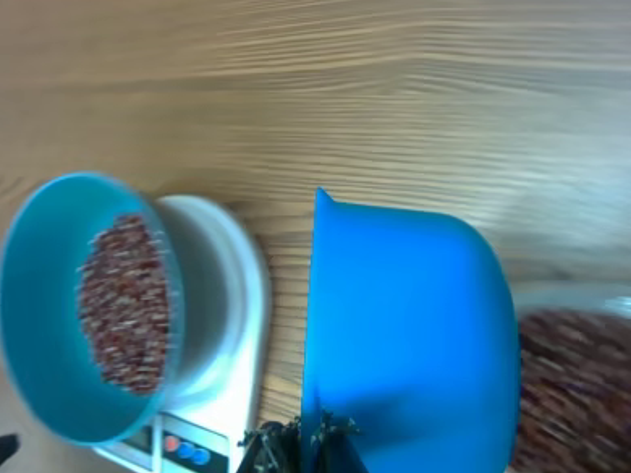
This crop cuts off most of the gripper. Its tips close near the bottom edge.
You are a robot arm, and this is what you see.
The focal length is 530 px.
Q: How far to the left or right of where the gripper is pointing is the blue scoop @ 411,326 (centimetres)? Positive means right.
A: 1.8
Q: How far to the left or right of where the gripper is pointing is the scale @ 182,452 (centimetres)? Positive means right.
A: -10.2
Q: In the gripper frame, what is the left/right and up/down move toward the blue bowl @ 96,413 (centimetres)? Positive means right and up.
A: (-15.0, -17.1)
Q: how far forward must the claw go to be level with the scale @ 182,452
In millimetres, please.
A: 224
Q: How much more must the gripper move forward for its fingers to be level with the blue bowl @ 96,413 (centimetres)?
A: 20.5
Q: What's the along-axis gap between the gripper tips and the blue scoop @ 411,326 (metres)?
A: 0.011
